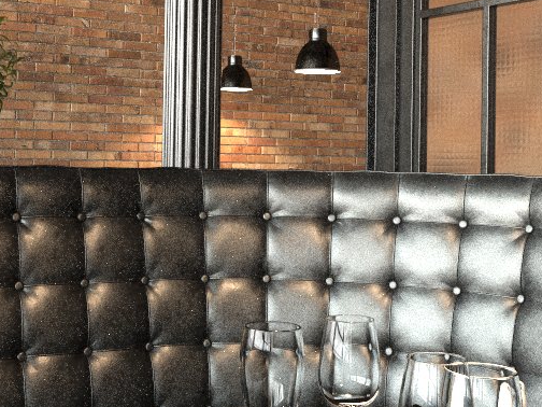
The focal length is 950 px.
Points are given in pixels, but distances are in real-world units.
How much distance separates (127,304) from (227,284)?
288 millimetres

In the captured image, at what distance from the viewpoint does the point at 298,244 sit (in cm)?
266

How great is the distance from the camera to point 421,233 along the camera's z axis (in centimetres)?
259

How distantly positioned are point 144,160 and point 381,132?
411 cm

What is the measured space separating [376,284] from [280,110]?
18.5 feet

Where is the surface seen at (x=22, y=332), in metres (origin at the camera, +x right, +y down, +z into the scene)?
(-0.62, 0.32, 2.36)

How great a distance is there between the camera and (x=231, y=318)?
2622 millimetres

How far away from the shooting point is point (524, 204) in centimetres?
244

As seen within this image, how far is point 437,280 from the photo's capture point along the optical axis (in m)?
2.55

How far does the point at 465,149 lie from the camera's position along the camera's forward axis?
3276 mm

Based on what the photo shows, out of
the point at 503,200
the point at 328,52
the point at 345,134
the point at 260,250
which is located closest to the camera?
the point at 503,200

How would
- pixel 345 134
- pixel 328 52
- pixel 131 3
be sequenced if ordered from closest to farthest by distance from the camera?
pixel 328 52, pixel 131 3, pixel 345 134

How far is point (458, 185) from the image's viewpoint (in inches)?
101

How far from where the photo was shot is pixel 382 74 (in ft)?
11.9

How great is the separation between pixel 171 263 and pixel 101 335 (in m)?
0.27

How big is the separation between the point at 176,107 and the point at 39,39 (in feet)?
13.5

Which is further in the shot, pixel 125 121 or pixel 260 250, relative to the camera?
pixel 125 121

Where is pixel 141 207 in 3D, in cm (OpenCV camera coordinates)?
(-35, 1, 260)

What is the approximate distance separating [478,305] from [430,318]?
131 millimetres

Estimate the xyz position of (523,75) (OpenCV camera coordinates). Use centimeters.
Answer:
(79, -40, 306)

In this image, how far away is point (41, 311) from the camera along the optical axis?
2.39 m

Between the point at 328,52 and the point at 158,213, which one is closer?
the point at 158,213

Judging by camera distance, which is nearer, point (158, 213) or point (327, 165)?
point (158, 213)
